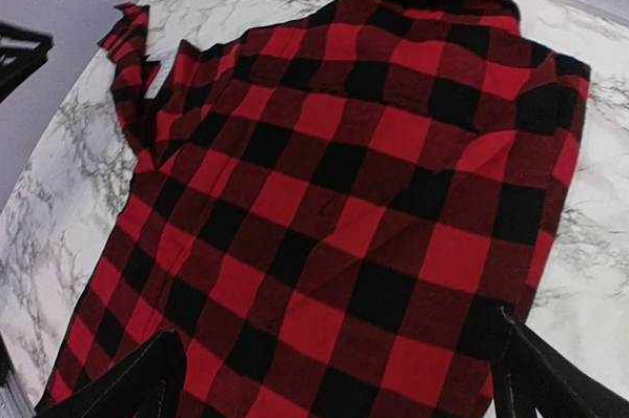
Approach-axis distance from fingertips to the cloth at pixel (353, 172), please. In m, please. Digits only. 0.185
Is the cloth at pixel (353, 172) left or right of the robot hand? right
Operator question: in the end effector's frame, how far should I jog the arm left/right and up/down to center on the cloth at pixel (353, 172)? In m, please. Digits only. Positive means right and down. [0.021, 0.034]
